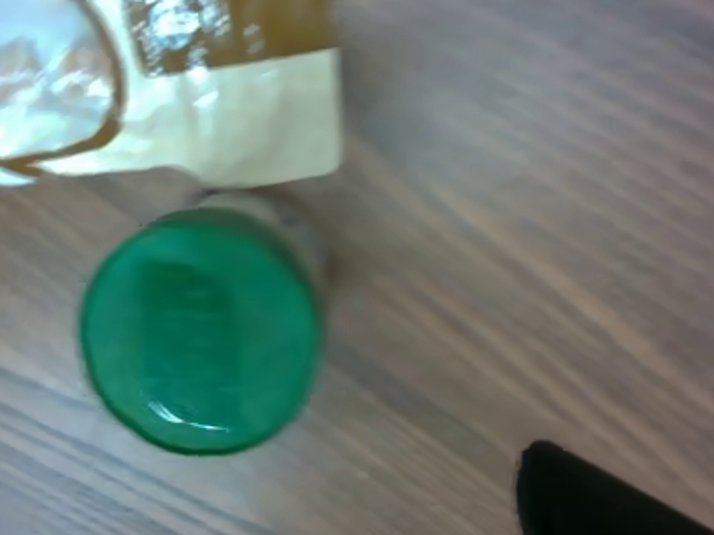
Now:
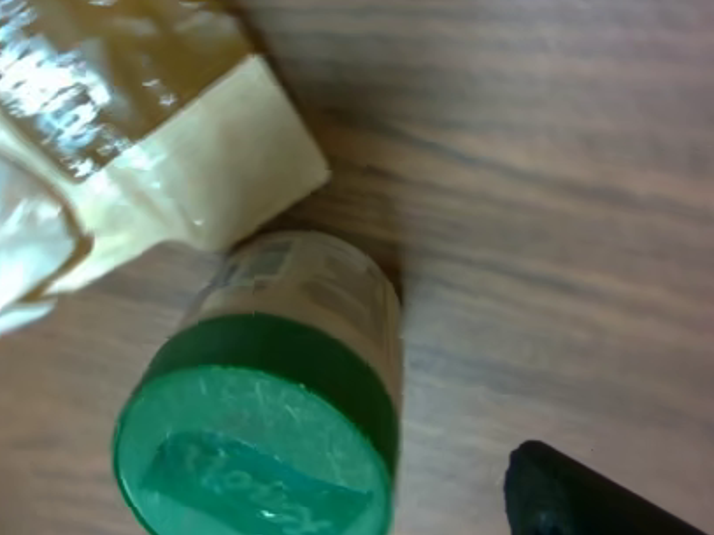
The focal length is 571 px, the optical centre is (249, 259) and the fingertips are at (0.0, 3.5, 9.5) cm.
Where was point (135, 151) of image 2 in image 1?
[211, 75]
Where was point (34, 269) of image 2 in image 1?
[42, 137]
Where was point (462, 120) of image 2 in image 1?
[445, 171]
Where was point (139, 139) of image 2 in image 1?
[217, 67]
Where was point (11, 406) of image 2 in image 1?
out of view
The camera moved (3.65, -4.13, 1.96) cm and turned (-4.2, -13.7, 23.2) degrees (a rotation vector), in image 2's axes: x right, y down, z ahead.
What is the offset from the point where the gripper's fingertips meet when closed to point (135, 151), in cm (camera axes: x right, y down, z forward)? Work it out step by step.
Match in image 1: (211, 75)
Lens distortion: small
With the camera's turn undone = (211, 75) rotated by (4.2, 13.7, -23.2) degrees = (265, 32)
Parallax in x = 265 − 135 = 130 px
Pixels from centre = 265 − 249 = 16 px
Depth = (focal length × move right − pixels from centre × move ahead) / parallax = (571 × 3.65 − 16 × 1.96) / 130 = (2084.15 − 31.36) / 130 = 2052.79 / 130 = 15.8 cm
Right of the camera = (x − centre x) × depth / focal length = (135 − 249) × 15.8 / 571 = -3.2 cm
Down from the camera = (y − centre y) × depth / focal length = (151 − 259) × 15.8 / 571 = -3.0 cm
Offset = (right, down, depth) − fingertips = (-3.2, -3.0, 15.8) − (0.0, 3.5, 9.5) = (-3.2, -6.5, 6.3) cm
Between the fingers? no
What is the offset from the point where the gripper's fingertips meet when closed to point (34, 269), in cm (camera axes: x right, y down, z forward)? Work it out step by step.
Match in image 1: (42, 137)
Lens distortion: small
With the camera's turn undone = (42, 137) rotated by (4.2, 13.7, -23.2) degrees = (145, 164)
Parallax in x = 145 − 34 = 111 px
Pixels from centre = 145 − 249 = -104 px
Depth = (focal length × move right − pixels from centre × move ahead) / parallax = (571 × 3.65 − (-104) × 1.96) / 111 = (2084.15 − (-203.84)) / 111 = 2287.99 / 111 = 20.6 cm
Right of the camera = (x − centre x) × depth / focal length = (34 − 249) × 20.6 / 571 = -7.8 cm
Down from the camera = (y − centre y) × depth / focal length = (269 − 259) × 20.6 / 571 = 0.4 cm
Offset = (right, down, depth) − fingertips = (-7.8, 0.4, 20.6) − (0.0, 3.5, 9.5) = (-7.8, -3.1, 11.1) cm
Between the fingers? no
